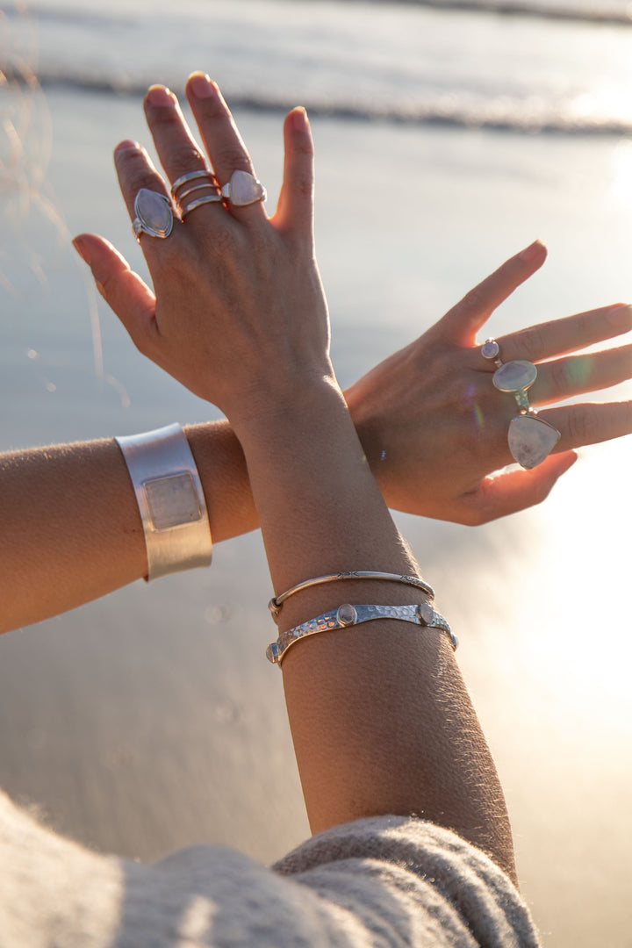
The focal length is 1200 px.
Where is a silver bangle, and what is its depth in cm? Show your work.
Position in the image: (355, 619)
Edges: (267, 648), (441, 615)
Size in pixels = sqrt((441 - 267)^2 + (648 - 615)^2) = 177 px
Actual size ≈ 6.3 cm
Depth = focal length * actual size / size in pixels = 1200 * 6.3 / 177 = 42.7 cm
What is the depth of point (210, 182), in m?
0.533
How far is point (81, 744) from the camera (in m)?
0.610
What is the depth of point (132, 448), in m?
0.529
